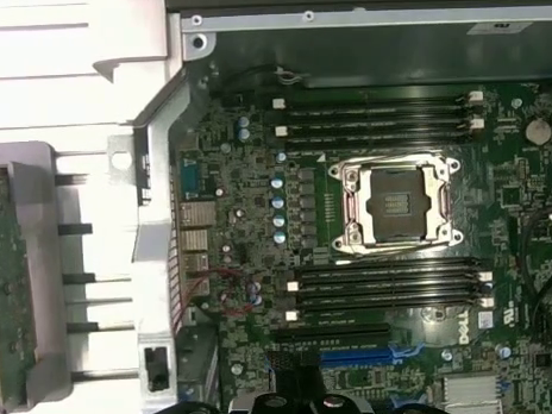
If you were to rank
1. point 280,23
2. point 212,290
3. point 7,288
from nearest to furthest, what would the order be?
point 280,23 → point 7,288 → point 212,290

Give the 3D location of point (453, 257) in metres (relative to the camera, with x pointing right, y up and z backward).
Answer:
(0.138, -0.039, -0.362)

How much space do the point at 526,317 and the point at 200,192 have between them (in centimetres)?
27.4

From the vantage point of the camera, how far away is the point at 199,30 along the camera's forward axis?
21.1cm

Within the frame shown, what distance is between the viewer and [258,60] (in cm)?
27.4

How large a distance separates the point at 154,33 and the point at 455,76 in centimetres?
23.4

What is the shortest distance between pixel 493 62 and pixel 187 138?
0.218 m

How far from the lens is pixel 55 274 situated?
368 mm

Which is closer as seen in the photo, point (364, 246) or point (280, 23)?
point (280, 23)

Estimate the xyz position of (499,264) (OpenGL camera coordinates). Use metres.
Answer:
(0.175, -0.045, -0.365)

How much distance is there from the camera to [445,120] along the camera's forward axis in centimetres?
36.1

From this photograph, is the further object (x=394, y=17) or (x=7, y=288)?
(x=7, y=288)

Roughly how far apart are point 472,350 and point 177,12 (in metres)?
0.321

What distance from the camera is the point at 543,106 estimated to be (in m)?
0.367

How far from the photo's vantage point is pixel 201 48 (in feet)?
0.697

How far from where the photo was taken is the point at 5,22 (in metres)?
0.373

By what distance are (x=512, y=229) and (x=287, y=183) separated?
0.592 ft

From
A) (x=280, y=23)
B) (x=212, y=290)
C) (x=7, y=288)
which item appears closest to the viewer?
(x=280, y=23)

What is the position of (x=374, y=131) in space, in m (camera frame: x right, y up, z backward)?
(0.075, 0.057, -0.360)

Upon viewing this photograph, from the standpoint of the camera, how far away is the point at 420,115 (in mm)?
360

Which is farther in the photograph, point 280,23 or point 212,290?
point 212,290

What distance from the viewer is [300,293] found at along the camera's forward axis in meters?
0.347

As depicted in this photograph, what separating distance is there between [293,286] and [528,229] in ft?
0.609
